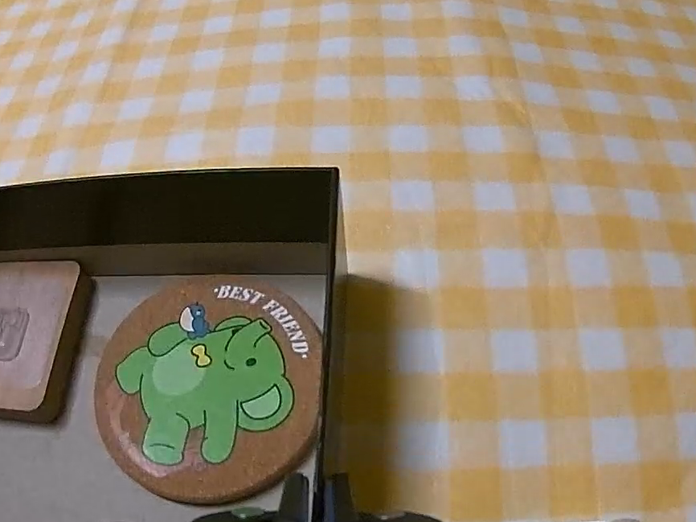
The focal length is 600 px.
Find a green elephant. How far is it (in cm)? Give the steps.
Location: (220, 380)
Edge pixels: (144, 412), (283, 361)
Size in the image = √((283 - 144)² + (412 - 361)²) = 148 px
True size ≈ 6.0 cm
Distance from the camera = focal length · true size / size in the image = 600 · 6.0 / 148 = 24.3 cm
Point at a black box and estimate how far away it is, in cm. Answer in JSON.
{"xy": [229, 220], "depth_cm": 23.2}
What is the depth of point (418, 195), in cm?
27.8
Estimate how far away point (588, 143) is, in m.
0.28
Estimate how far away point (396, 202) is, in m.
0.28
